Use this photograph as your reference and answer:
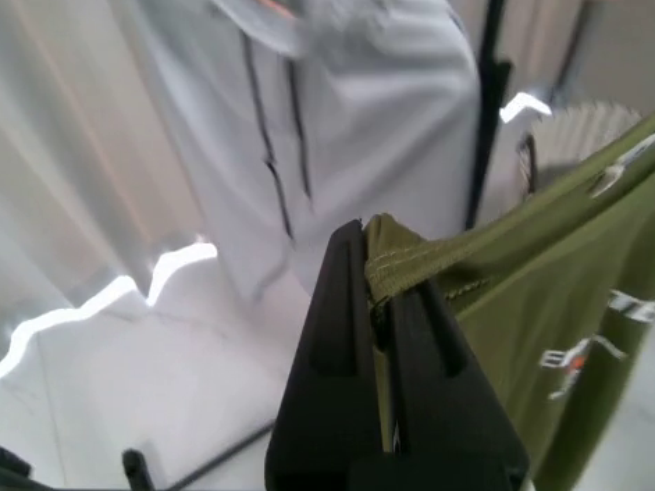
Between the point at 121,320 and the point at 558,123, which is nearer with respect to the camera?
the point at 558,123

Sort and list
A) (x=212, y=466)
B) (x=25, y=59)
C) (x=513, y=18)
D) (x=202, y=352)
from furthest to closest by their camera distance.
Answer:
1. (x=513, y=18)
2. (x=202, y=352)
3. (x=212, y=466)
4. (x=25, y=59)

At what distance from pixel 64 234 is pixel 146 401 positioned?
44.9cm

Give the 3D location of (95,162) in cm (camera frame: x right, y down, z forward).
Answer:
(-52.5, -18.9, 101.8)

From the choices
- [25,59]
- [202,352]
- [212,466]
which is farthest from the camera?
[202,352]

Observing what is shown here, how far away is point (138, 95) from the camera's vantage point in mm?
975

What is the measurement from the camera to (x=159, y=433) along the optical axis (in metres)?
1.027

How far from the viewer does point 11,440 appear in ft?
3.415

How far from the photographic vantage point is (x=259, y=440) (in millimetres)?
1001

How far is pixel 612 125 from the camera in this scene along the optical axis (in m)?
0.998

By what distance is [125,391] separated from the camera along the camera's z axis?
1103 mm

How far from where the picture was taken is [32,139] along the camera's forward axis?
917mm

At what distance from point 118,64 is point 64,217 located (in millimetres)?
390

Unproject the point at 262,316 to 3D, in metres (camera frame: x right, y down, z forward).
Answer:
(-0.176, 0.192, 1.221)

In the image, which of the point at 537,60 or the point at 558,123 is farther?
the point at 537,60

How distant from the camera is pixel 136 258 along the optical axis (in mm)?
1233

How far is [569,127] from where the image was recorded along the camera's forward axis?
998 millimetres

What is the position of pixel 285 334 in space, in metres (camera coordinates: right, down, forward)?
(-0.109, 0.232, 1.179)

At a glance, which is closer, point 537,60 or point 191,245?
point 191,245

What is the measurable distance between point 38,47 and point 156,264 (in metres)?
0.629

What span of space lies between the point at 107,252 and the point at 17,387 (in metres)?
0.401

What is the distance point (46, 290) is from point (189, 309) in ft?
1.184

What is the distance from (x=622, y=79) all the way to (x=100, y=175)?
1499 mm
